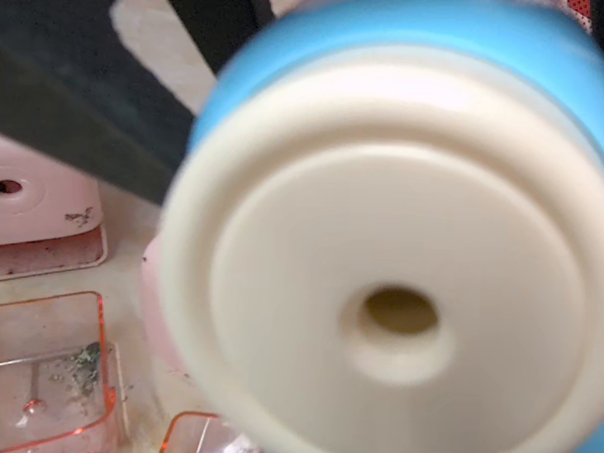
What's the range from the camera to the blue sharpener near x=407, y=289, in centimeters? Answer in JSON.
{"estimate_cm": 5.6}
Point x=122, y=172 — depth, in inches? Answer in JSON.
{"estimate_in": 3.2}
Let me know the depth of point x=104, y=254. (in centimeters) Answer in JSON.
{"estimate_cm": 30.2}
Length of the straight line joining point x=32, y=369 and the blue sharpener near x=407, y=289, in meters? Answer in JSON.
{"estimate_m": 0.240}
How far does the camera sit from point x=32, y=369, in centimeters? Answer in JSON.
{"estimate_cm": 26.3}
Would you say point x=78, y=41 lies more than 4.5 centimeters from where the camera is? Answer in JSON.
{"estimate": true}
